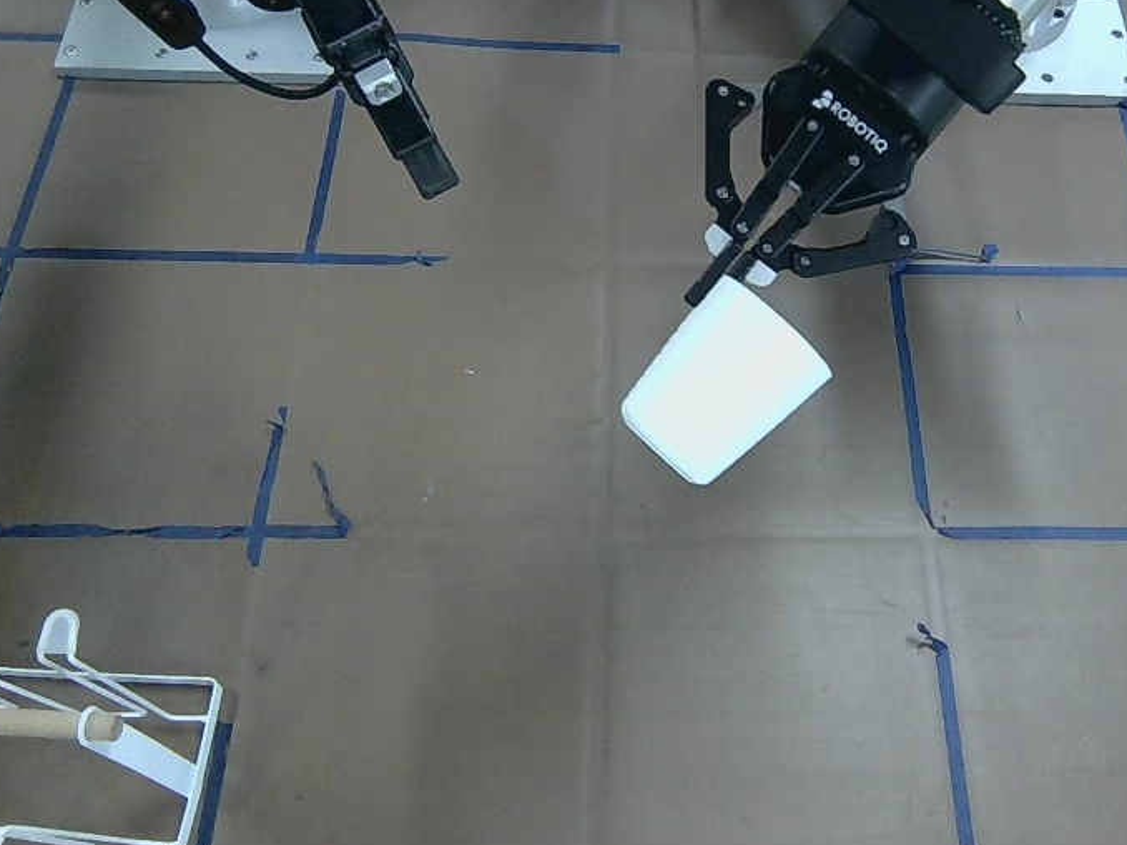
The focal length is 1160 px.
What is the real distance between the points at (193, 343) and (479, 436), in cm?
24.3
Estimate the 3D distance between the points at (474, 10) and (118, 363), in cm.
45.8
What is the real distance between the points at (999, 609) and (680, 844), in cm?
28.0
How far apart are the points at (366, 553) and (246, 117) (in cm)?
43.8
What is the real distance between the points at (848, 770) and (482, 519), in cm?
31.4
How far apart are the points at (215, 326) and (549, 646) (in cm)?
37.9
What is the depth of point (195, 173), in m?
1.00
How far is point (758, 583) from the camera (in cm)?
84.0
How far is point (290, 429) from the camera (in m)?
0.88
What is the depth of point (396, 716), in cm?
78.2
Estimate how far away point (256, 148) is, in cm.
100.9
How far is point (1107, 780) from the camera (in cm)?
78.1
